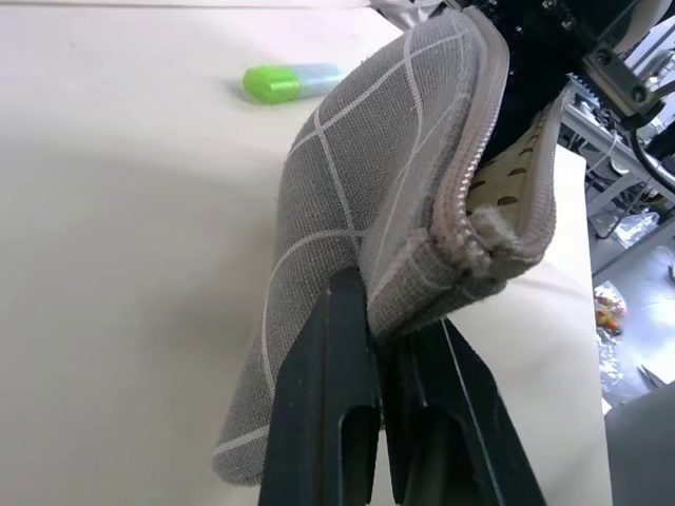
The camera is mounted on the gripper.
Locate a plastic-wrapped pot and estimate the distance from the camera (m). I don't see the plastic-wrapped pot anywhere in the frame.
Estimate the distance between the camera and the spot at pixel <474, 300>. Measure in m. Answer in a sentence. Looking through the camera, the spot at pixel <474, 300> is about 0.063 metres away.
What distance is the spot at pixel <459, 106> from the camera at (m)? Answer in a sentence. Relative to the camera, the spot at pixel <459, 106> sits at a depth of 0.081 metres.
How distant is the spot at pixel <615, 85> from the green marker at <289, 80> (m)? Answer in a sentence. Taking depth into account, the green marker at <289, 80> and the spot at pixel <615, 85> are 0.233 metres apart.
